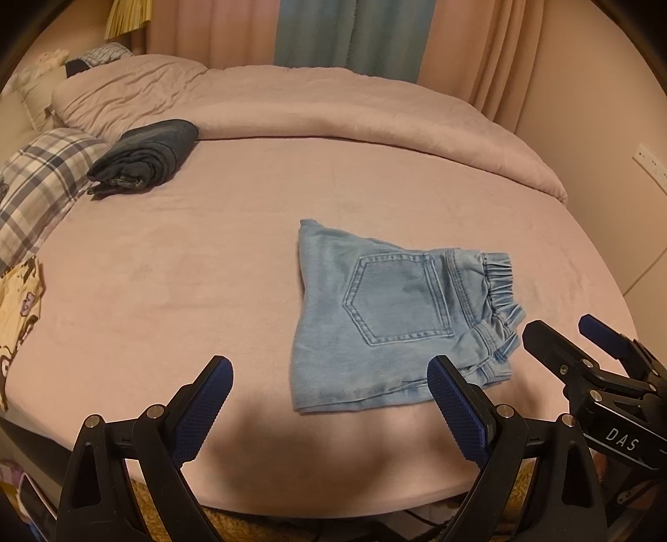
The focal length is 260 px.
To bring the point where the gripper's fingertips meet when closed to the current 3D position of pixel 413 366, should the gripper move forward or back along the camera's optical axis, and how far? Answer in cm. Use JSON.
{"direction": "forward", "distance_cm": 6.9}

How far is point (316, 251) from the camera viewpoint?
0.258 m

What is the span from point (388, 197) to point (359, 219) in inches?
3.58

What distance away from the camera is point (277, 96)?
571 millimetres

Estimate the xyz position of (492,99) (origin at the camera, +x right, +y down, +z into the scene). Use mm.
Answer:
(917, -1062, 969)

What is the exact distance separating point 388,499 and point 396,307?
0.586 feet

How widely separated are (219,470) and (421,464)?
17.2 centimetres

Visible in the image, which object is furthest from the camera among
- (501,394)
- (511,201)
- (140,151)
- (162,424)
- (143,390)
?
(511,201)

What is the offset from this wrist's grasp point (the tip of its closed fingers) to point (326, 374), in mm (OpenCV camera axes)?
(-5, 36, 61)

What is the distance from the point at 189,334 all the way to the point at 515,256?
19.60 inches

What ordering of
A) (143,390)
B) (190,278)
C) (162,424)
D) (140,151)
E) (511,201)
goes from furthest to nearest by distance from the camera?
(511,201) → (140,151) → (190,278) → (143,390) → (162,424)

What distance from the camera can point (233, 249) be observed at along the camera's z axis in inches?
11.95

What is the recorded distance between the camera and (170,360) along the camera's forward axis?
0.206 m

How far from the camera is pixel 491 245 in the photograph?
374 millimetres

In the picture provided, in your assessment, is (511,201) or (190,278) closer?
(190,278)

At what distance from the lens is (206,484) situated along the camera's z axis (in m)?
0.143

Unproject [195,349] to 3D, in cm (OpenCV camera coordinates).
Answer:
(-13.4, 6.4, 21.9)

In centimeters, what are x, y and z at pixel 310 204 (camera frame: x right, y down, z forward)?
(-3.5, -12.2, 37.9)

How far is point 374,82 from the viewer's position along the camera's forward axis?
0.847m

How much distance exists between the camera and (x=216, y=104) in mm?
497

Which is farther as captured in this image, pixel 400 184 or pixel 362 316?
pixel 400 184

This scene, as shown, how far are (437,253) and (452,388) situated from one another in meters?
0.201

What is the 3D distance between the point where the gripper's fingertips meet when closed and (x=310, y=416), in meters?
0.104

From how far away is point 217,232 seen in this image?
321 millimetres

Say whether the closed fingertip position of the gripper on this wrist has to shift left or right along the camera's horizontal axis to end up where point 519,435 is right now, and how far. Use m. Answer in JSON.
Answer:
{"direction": "right", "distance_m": 0.055}

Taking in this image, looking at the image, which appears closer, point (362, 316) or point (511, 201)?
point (362, 316)
